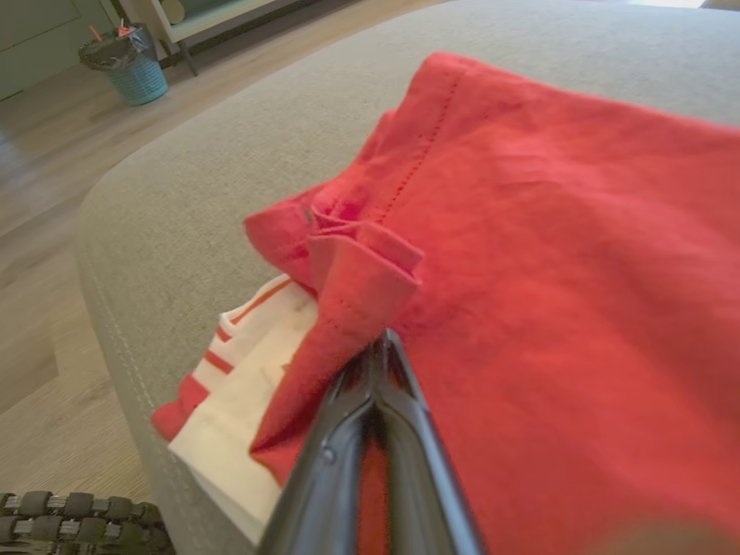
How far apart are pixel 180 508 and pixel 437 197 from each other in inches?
5.69

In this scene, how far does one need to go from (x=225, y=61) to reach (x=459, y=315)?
83.88 inches

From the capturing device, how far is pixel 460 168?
4.96 inches

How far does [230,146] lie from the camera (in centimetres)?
27.6

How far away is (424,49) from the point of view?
31.0 centimetres

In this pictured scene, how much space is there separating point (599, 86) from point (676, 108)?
0.041 m

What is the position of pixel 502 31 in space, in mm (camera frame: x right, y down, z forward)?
(101, -187, 302)

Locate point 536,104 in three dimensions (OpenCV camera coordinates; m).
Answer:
(0.054, -0.056, 0.127)

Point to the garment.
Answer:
(607, 270)

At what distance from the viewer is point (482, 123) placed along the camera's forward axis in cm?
13.3

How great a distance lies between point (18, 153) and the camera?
1635mm

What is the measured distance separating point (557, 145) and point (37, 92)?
3286mm

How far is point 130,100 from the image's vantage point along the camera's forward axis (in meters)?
1.641

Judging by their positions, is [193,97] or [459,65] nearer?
[459,65]

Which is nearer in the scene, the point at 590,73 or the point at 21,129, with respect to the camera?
the point at 590,73

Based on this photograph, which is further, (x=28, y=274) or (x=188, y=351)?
(x=28, y=274)

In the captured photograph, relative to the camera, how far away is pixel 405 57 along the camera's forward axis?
308 mm

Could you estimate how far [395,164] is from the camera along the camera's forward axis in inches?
5.58
